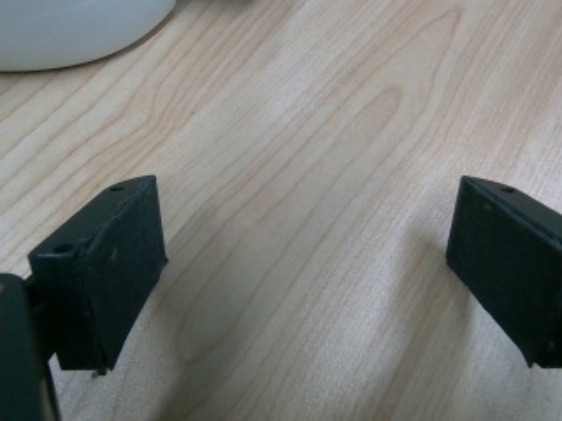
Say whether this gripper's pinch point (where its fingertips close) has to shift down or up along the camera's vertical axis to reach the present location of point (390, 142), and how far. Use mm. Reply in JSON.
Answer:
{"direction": "up", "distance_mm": 23}

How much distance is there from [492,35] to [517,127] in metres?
0.04

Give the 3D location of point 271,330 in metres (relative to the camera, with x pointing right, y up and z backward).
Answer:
(-0.002, -0.030, -0.096)

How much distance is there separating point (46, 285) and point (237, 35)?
108 millimetres

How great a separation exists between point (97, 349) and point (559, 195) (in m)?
0.13

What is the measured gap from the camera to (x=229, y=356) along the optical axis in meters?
0.09

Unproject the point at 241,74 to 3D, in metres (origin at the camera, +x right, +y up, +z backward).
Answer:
(-0.013, 0.046, -0.130)

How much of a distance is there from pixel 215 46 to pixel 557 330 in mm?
127

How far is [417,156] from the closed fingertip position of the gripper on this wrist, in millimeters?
38

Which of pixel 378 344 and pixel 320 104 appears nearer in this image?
pixel 378 344

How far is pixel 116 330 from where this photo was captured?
74 millimetres

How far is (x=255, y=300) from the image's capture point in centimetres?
9.9

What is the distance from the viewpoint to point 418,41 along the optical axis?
0.14 metres

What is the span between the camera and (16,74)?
0.13 meters

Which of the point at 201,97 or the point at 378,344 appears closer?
the point at 378,344

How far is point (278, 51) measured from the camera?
0.441 feet

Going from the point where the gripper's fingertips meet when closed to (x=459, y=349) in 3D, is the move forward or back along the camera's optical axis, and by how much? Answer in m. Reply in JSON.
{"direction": "back", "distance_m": 0.017}

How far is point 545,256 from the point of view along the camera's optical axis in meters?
0.06

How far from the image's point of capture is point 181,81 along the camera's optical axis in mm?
128

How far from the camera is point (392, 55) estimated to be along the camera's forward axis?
13.5cm

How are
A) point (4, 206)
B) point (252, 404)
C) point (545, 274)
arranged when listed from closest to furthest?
1. point (545, 274)
2. point (252, 404)
3. point (4, 206)

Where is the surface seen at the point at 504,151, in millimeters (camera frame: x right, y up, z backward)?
(70, 18, -119)

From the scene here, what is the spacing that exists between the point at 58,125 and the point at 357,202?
0.10 metres

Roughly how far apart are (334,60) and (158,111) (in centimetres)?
6.2

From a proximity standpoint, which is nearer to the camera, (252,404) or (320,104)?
(252,404)

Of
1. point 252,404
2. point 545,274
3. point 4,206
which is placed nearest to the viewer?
point 545,274

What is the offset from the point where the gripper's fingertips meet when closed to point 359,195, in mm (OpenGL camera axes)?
(13, 6, 0)
